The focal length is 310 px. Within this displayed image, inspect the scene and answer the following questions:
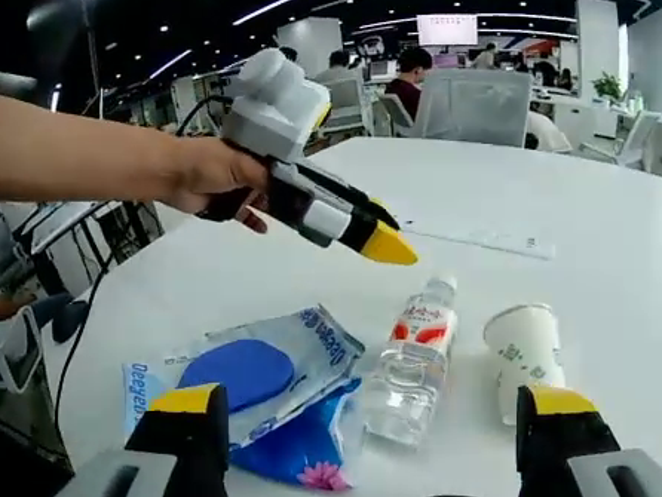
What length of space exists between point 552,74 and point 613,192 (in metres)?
4.79

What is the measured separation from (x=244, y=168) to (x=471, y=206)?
444 millimetres

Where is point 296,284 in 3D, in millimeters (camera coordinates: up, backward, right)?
(-48, -426, -48)

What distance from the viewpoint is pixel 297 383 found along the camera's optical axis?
227 millimetres

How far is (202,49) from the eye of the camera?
479.2 cm

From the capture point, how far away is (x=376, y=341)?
313 millimetres

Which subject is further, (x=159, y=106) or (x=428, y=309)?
(x=159, y=106)

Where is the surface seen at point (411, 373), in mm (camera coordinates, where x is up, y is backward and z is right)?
(-94, -218, 59)

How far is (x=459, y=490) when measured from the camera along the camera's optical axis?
16.5 cm

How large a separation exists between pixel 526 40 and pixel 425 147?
17.932 feet

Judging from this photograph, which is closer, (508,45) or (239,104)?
(239,104)

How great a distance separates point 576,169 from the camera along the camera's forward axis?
63.3cm

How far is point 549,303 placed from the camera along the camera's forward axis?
0.30 meters

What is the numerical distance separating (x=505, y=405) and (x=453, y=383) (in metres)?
0.07

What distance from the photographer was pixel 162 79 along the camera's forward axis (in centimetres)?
483.9

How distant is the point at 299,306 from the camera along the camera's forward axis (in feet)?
1.26

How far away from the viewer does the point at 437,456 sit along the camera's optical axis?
195 mm

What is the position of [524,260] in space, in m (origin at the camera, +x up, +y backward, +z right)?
(-0.016, -0.372, 0.264)

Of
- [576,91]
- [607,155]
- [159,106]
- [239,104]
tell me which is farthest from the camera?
[159,106]

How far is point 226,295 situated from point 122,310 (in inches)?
8.23

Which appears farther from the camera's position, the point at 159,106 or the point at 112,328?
the point at 159,106

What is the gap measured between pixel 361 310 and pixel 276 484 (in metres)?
0.21

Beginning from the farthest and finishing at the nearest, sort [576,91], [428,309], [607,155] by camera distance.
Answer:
[576,91] → [607,155] → [428,309]
